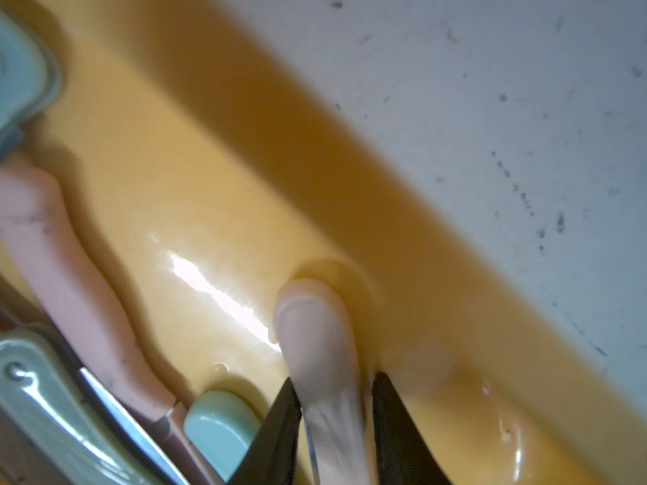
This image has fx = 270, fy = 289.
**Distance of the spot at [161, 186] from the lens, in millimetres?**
Its depth is about 83 mm.

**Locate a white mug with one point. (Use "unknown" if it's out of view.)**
unknown

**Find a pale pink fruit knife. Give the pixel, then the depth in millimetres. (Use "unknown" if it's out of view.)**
[316, 328], 81 mm

